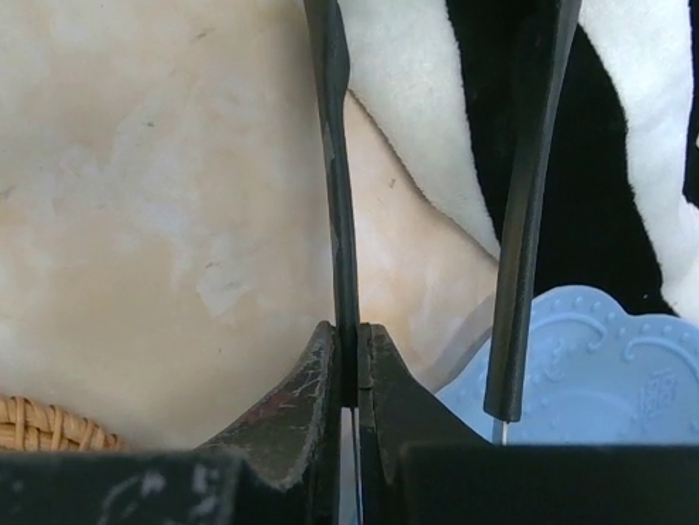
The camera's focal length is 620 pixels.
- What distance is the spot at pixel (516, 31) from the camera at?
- 0.174 m.
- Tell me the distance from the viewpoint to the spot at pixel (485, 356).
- 0.197 m.
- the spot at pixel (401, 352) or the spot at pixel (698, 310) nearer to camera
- The spot at pixel (401, 352).
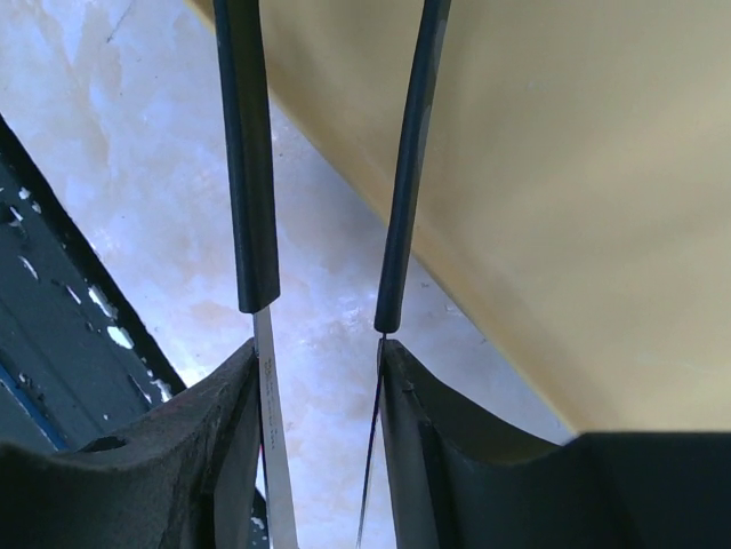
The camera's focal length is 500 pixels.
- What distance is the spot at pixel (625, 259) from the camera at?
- 0.160 m.
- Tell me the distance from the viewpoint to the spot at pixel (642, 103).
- 0.143 m.
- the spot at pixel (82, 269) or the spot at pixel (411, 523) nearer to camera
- The spot at pixel (411, 523).
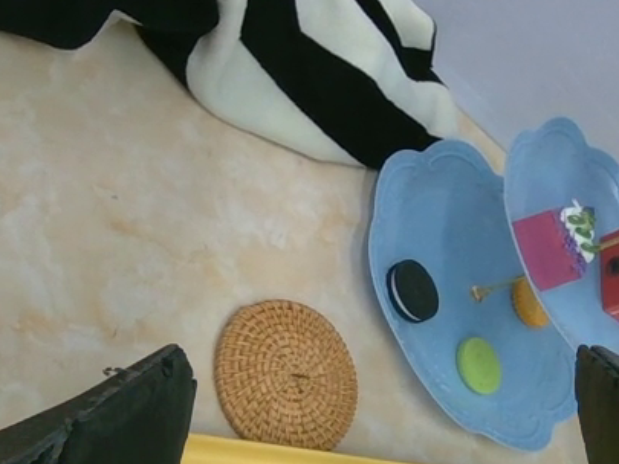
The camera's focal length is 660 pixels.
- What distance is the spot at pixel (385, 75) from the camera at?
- 0.496 m.
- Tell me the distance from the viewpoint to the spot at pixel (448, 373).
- 0.474 m.
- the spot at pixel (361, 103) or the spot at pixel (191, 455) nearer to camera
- The spot at pixel (191, 455).
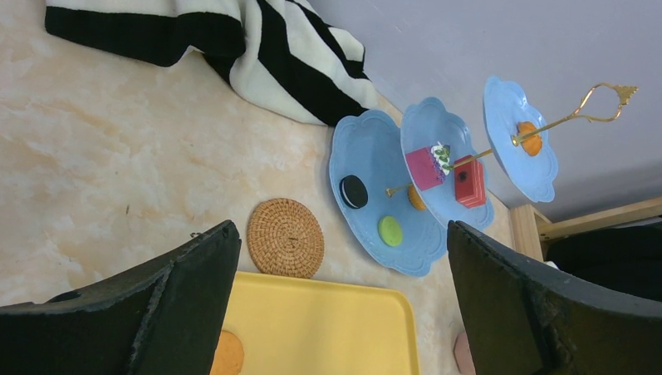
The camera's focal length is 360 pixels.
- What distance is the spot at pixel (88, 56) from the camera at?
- 0.333 m.
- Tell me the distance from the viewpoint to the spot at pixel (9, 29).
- 0.300 m.
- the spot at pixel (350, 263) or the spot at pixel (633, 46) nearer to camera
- The spot at pixel (350, 263).
